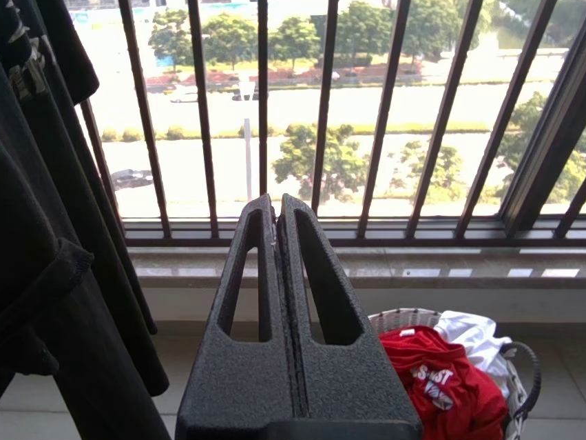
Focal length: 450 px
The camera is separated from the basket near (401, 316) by 40in.
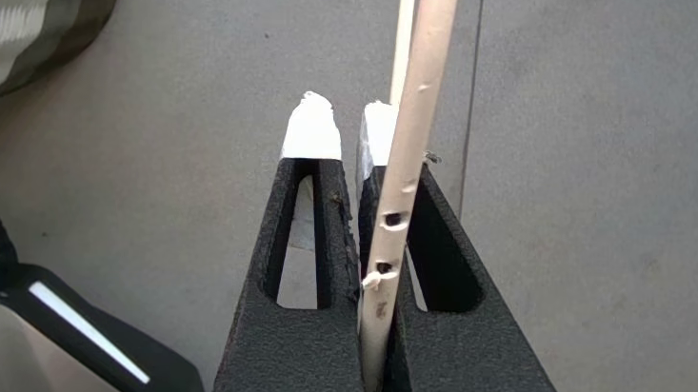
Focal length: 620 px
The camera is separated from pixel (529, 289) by 30in.
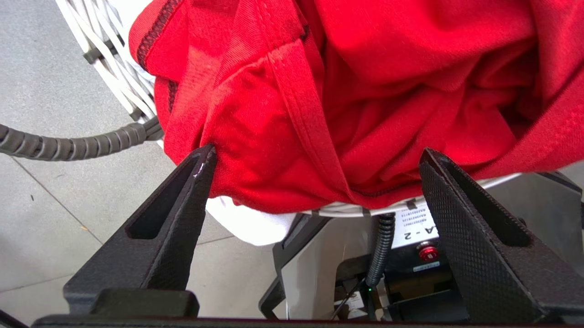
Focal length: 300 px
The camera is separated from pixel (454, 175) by 4in.
